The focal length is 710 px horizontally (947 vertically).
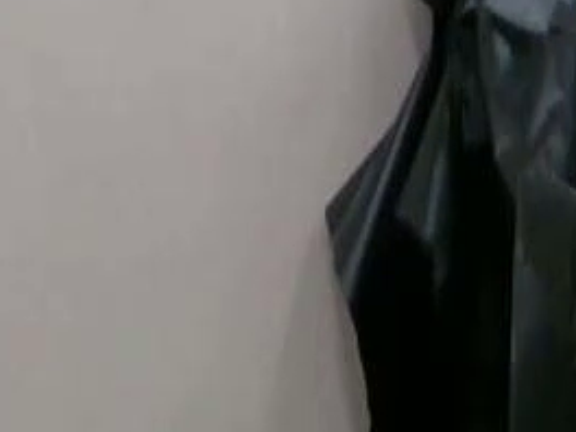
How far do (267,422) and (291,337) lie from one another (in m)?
0.056

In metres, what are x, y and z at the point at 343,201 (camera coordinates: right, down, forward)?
(0.039, -0.008, 0.541)

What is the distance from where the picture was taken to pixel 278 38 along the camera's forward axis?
1.782ft

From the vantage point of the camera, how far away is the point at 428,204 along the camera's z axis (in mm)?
498

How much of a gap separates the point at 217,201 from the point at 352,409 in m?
0.167

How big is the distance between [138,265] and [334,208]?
0.507 feet

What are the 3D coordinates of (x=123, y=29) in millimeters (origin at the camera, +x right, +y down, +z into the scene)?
(-125, -106, 524)

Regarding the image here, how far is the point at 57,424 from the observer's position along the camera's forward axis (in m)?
0.550

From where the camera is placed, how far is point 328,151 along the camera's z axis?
559 mm

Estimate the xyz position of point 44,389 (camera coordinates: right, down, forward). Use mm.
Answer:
(-194, 104, 545)

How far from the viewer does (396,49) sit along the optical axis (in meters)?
0.558

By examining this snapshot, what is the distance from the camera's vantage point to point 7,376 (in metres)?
0.539

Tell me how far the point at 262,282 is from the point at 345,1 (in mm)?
174

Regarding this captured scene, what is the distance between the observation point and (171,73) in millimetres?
533

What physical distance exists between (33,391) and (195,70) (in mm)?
229

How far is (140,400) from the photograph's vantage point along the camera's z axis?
1.830 ft

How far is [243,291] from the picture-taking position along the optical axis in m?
0.561

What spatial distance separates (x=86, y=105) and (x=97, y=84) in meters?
0.015
